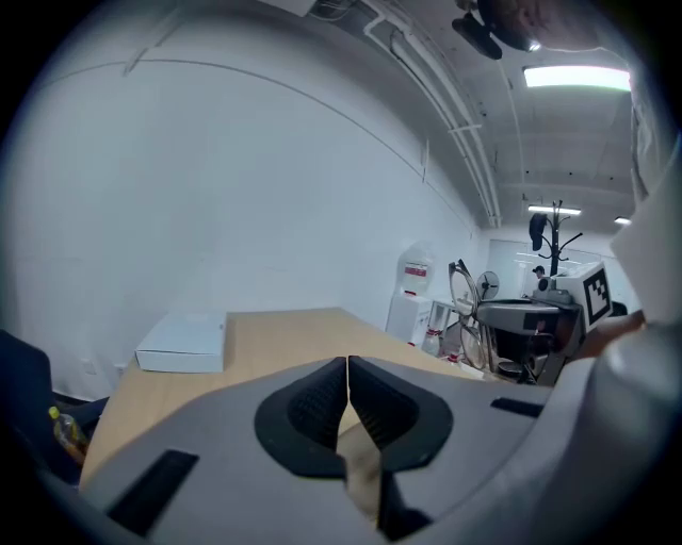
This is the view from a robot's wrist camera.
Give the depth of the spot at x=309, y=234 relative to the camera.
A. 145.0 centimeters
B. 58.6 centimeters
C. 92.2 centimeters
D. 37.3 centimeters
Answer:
C
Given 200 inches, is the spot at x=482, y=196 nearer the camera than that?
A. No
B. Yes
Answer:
B
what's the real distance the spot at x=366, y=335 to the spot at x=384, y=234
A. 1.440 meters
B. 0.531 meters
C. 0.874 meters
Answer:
C
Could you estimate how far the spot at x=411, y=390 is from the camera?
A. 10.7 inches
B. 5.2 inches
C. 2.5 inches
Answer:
C
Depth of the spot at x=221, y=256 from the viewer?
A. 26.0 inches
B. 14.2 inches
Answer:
A
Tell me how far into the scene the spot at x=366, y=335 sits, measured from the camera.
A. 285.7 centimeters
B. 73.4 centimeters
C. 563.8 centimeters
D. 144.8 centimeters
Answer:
B
